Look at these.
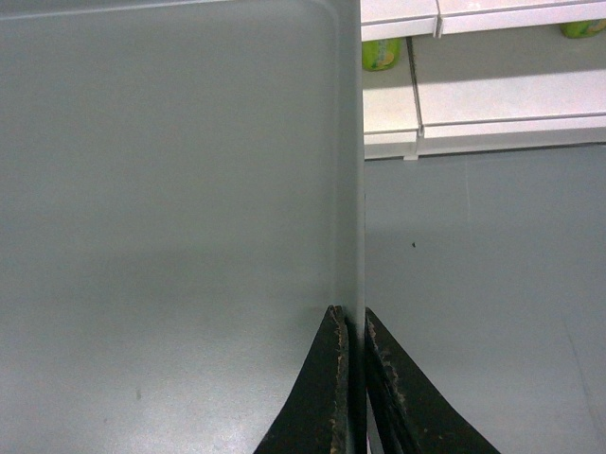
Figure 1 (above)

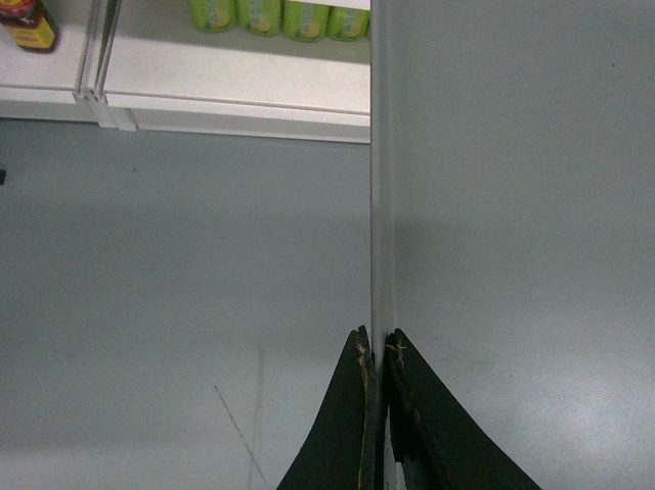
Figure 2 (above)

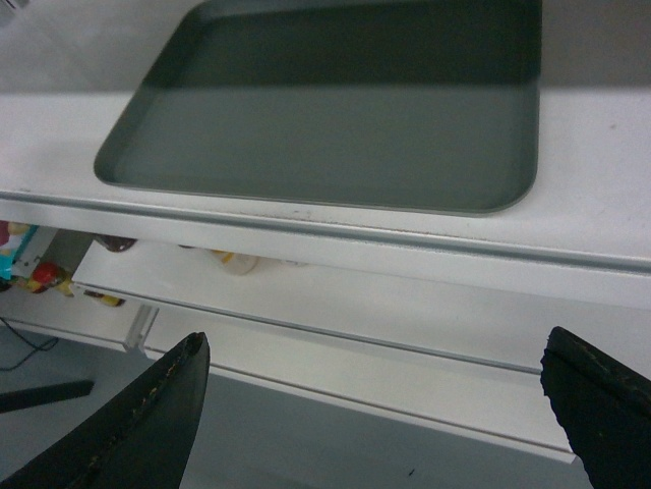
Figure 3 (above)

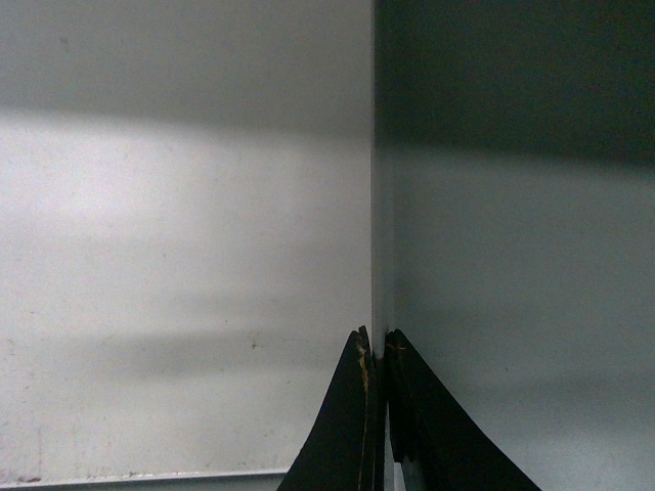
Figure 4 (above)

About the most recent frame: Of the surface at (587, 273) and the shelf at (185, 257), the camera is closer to the surface at (587, 273).
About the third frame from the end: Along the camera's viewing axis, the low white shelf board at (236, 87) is 902mm out.
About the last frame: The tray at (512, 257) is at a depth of 110mm.
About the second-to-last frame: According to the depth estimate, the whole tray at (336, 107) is 339mm from the camera.
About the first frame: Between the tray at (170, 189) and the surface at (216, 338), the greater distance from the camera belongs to the tray at (170, 189).
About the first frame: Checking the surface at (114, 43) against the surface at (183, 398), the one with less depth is the surface at (183, 398).
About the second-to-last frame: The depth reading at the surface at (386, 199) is 279mm.
